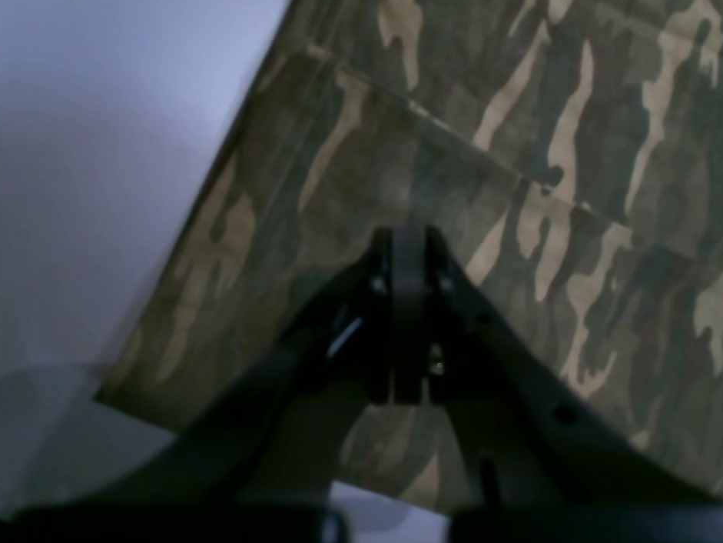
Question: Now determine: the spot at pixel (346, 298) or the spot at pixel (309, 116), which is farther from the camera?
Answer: the spot at pixel (309, 116)

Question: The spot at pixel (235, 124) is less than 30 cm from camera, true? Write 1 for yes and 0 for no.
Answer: 1

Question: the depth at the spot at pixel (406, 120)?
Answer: 17.6 cm

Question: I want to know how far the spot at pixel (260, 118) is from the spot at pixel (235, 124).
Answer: 1.0 cm

